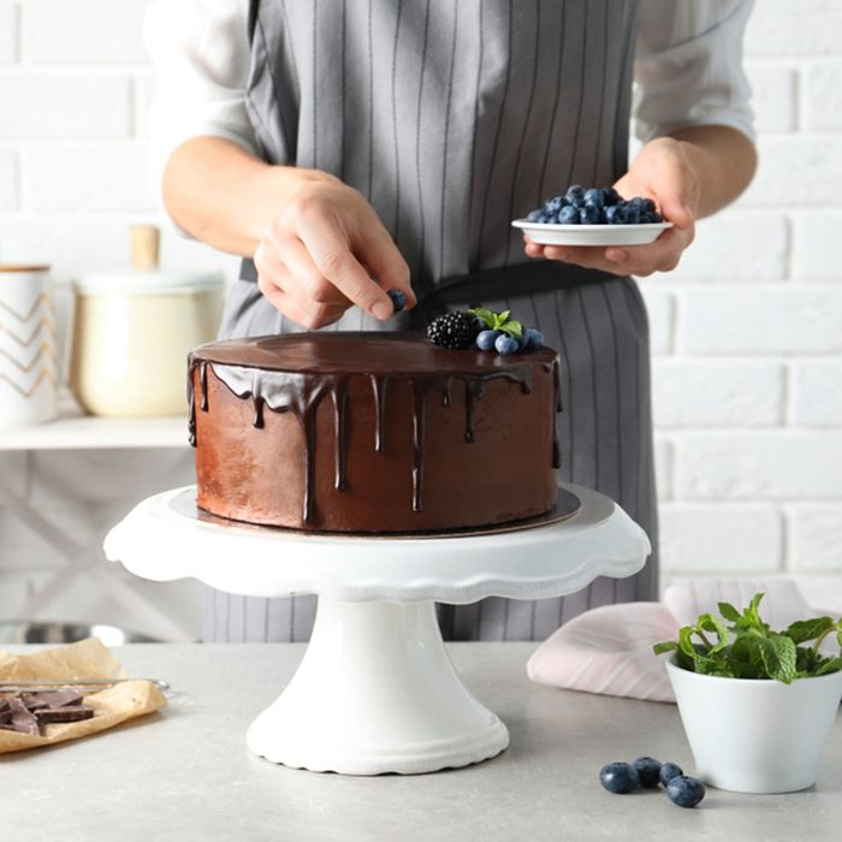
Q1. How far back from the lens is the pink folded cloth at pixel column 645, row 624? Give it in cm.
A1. 147.7

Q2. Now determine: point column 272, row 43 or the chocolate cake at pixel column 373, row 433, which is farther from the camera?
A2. point column 272, row 43

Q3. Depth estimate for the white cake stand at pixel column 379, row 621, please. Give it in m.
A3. 1.323

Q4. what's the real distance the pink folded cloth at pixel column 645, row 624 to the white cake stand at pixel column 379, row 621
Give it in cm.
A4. 22.5

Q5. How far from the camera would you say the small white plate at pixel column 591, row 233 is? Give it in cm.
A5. 145.0

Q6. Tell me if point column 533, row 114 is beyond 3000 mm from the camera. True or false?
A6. false

